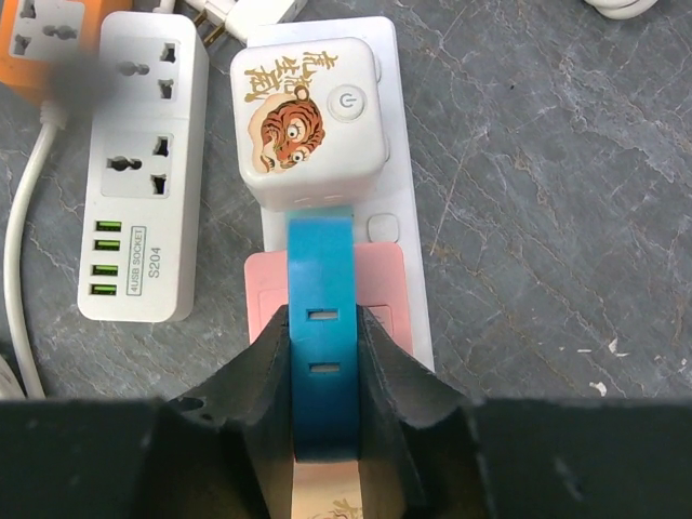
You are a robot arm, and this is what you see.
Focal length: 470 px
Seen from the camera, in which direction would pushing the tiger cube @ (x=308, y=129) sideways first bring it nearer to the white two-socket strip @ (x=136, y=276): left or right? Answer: left
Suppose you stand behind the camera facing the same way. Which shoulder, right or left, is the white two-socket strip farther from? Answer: right
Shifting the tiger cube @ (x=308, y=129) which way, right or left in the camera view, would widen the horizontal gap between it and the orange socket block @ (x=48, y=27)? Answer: right
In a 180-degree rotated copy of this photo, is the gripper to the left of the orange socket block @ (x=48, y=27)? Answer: yes
